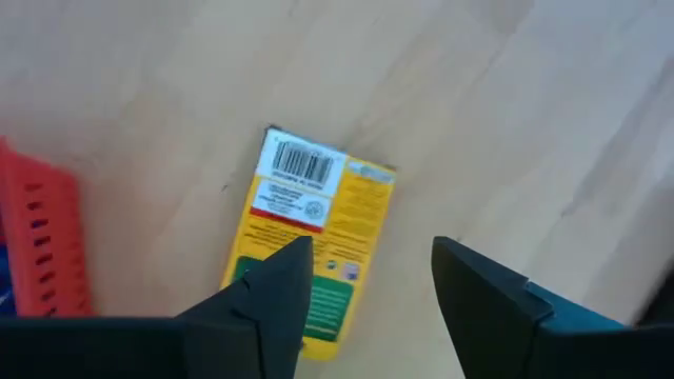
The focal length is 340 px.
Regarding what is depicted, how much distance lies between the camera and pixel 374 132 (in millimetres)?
190

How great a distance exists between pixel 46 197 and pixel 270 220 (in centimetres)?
9.2

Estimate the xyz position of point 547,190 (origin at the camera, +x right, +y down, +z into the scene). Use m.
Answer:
(0.129, -0.002, 0.211)

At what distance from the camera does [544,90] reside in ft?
0.68

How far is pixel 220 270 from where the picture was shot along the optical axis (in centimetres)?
18.1

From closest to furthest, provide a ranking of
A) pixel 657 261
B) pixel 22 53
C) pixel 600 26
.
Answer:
1. pixel 22 53
2. pixel 600 26
3. pixel 657 261

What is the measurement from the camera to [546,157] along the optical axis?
209 millimetres

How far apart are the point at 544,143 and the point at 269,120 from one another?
166 millimetres

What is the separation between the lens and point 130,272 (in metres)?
0.17

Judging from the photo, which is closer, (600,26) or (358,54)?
(358,54)

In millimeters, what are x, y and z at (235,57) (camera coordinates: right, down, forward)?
(-54, -70, 175)

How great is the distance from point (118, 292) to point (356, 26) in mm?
187

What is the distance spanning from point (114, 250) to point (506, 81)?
235 millimetres

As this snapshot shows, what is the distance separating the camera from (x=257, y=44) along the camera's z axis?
6.93 inches

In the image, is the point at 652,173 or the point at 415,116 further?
the point at 652,173

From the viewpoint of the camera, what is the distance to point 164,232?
17.5cm

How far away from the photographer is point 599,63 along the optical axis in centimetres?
21.1
